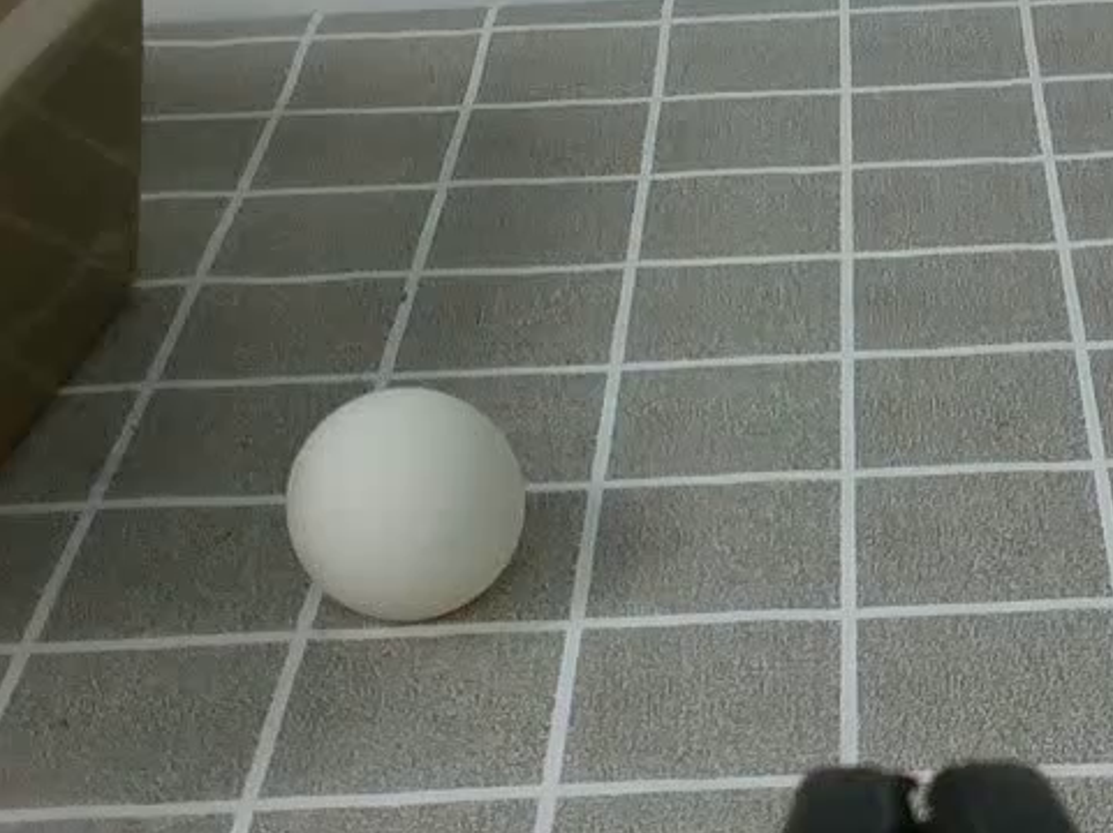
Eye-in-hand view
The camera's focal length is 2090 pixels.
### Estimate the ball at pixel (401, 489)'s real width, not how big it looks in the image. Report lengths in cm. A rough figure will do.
4 cm or so.

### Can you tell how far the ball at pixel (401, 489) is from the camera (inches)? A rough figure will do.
14 in, roughly.

